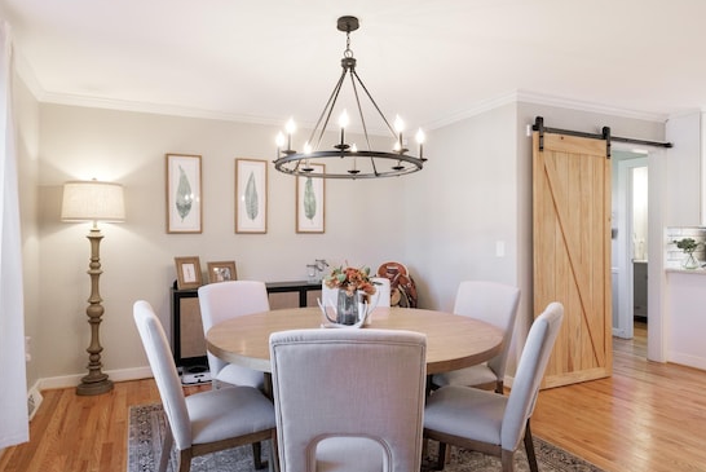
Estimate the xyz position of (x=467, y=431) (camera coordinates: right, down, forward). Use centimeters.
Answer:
(46, 79, 191)

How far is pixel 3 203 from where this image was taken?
2170 millimetres

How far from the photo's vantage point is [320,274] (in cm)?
468

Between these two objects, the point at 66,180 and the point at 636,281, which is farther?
the point at 636,281

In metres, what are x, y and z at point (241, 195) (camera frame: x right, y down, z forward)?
(-1.04, -0.37, 4.34)

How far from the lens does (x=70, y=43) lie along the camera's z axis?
2.74 m

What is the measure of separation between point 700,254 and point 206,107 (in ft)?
16.4

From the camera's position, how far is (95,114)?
382 cm

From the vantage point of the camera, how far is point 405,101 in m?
3.94

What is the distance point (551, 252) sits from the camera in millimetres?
3784

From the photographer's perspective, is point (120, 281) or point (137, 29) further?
point (120, 281)

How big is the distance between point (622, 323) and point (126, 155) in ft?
18.7

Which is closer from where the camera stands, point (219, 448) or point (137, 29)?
point (219, 448)

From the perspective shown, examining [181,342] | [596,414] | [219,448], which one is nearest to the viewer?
[219,448]

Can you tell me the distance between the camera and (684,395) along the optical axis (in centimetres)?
363

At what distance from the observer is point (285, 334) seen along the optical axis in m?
1.46

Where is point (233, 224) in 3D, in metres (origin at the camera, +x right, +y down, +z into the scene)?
(-1.11, -0.11, 4.33)

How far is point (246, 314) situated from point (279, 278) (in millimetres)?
1655

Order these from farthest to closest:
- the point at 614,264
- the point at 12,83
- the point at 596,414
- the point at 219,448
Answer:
the point at 614,264
the point at 596,414
the point at 12,83
the point at 219,448

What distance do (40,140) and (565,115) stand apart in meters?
4.22

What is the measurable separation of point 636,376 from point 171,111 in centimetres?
464

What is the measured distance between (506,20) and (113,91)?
9.49 ft

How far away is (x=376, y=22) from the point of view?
246cm
